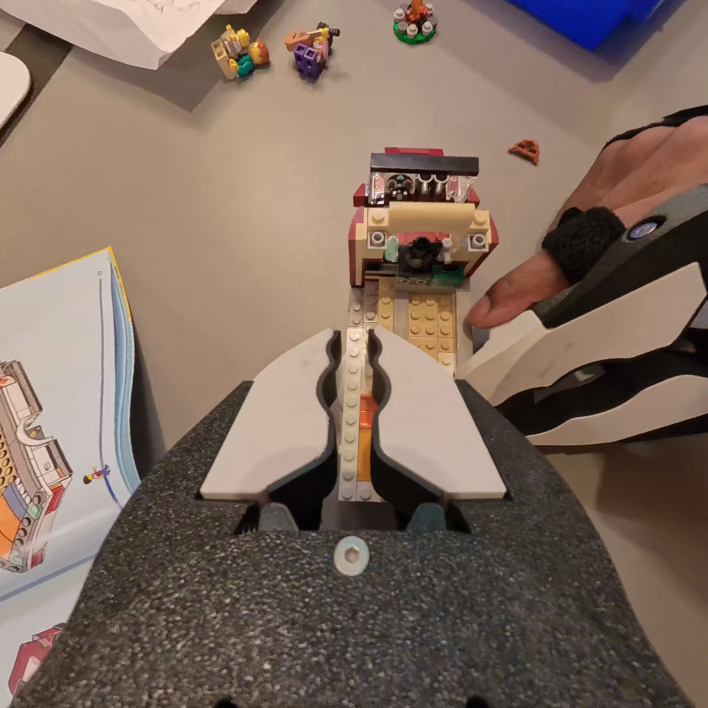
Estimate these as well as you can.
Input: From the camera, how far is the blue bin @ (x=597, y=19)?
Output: about 20.5 cm
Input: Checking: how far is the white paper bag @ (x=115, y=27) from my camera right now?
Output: about 18.6 cm
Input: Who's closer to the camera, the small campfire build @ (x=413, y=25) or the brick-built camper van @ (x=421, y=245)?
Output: the brick-built camper van
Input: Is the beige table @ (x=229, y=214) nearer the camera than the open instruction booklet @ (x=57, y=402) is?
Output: nope
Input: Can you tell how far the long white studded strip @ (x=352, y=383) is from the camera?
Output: about 15.2 cm
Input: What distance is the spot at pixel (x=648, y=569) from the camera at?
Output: about 15.2 cm
